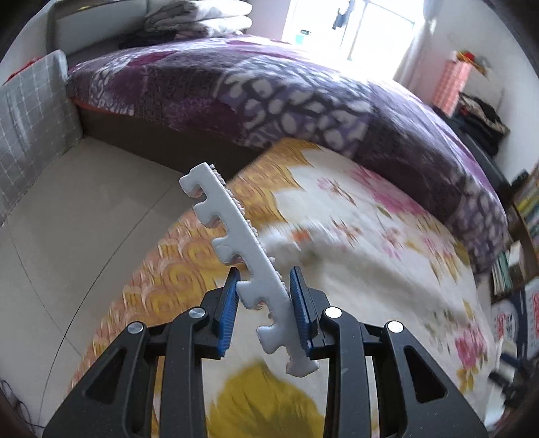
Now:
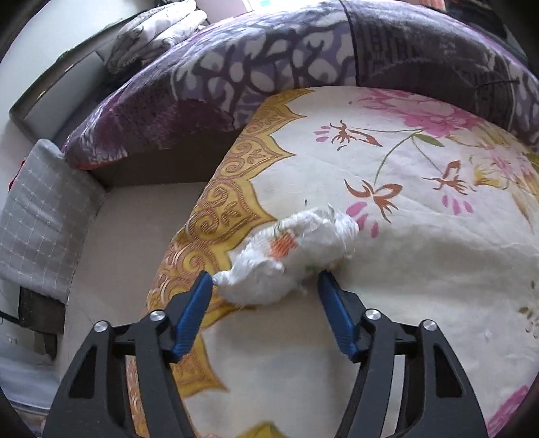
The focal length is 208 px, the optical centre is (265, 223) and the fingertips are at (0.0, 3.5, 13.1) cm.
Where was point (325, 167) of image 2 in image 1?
[322, 205]
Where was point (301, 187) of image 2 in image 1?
[306, 211]
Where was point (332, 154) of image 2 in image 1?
[327, 199]
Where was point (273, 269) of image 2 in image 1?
[295, 248]
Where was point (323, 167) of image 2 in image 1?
[320, 205]
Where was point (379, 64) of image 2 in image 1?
[374, 153]
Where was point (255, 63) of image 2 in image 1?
[292, 108]
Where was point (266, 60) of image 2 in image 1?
[301, 111]
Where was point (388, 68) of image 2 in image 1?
[378, 158]
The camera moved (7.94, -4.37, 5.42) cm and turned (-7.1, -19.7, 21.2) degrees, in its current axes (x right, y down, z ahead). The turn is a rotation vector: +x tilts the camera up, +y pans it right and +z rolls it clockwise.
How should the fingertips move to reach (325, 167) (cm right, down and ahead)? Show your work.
In image 1: (322, 205)
Lens distortion: small
Corrected for the turn = (322, 205) rotated by (7.1, 19.7, -21.2) degrees = (393, 135)
Shift in x = 393 − 325 = 68 px
Pixels from centre = 393 − 265 = 128 px
Depth = (focal length × move right − pixels from centre × move ahead) ÷ shift = (208 × 7.94 − 128 × 5.42) ÷ 68 = (1651.52 − 693.76) ÷ 68 = 957.76 ÷ 68 = 14.1 cm
Right of the camera ≈ 4.3 cm
Down from the camera ≈ -4.0 cm
From the fingertips = (right, down, depth) − fingertips = (4.3, -4.0, 14.1) − (0.0, 3.5, 13.1) = (4.3, -7.5, 1.0) cm
Is that point where the fingertips would close? no
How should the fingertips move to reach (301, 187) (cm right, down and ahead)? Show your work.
In image 1: (306, 211)
Lens distortion: small
Corrected for the turn = (306, 211) rotated by (7.1, 19.7, -21.2) degrees = (375, 151)
Shift in x = 375 − 301 = 74 px
Pixels from centre = 375 − 265 = 110 px
Depth = (focal length × move right − pixels from centre × move ahead) ÷ shift = (208 × 7.94 − 110 × 5.42) ÷ 74 = (1651.52 − 596.2) ÷ 74 = 1055.32 ÷ 74 = 14.3 cm
Right of the camera = (x − centre x) × depth ÷ focal length = (301 − 265) × 14.3 ÷ 208 = 2.5 cm
Down from the camera = (y − centre y) × depth ÷ focal length = (187 − 223) × 14.3 ÷ 208 = -2.5 cm
From the fingertips = (right, down, depth) − fingertips = (2.5, -2.5, 14.3) − (0.0, 3.5, 13.1) = (2.5, -6.0, 1.2) cm
Is that point where the fingertips would close? no
